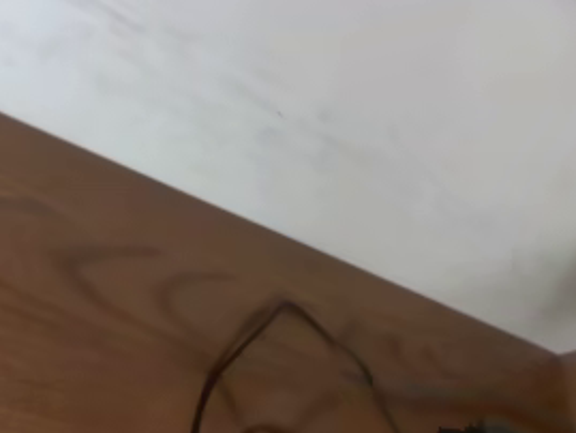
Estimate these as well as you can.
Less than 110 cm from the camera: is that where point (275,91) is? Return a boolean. true
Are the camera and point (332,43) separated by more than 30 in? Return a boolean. false
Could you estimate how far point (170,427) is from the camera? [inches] around 21 in
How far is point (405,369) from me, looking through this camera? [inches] around 32 in
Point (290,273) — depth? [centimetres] around 71 cm
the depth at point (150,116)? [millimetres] around 531 mm
